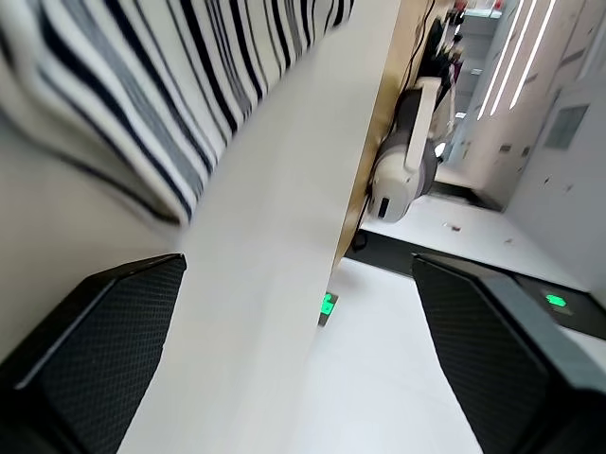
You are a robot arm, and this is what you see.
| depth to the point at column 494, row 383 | 0.06m |
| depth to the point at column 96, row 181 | 0.08m |
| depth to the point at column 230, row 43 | 0.10m |
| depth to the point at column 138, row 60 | 0.08m |
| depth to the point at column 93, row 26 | 0.07m |
